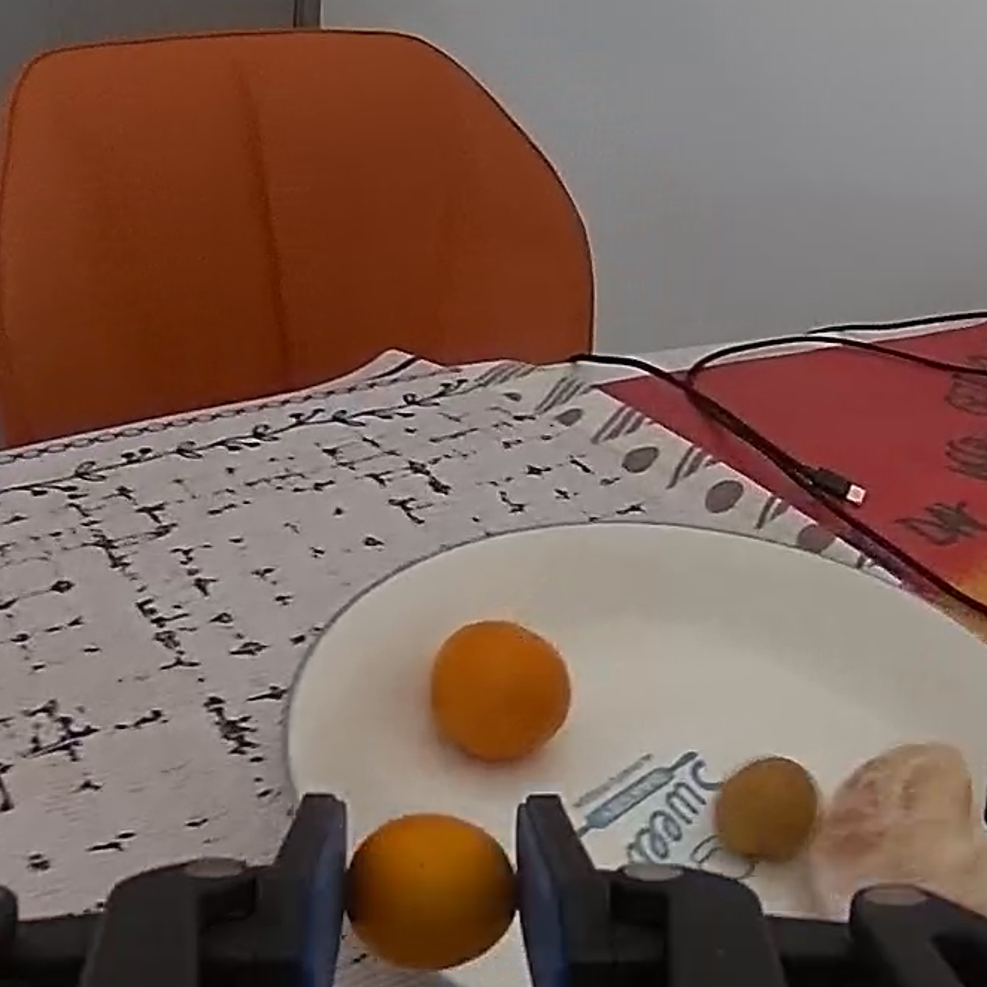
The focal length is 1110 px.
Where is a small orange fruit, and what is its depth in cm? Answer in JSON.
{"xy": [503, 691], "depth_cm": 28.6}
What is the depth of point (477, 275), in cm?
82.8
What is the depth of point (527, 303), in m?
0.83
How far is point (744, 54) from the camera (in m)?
0.98
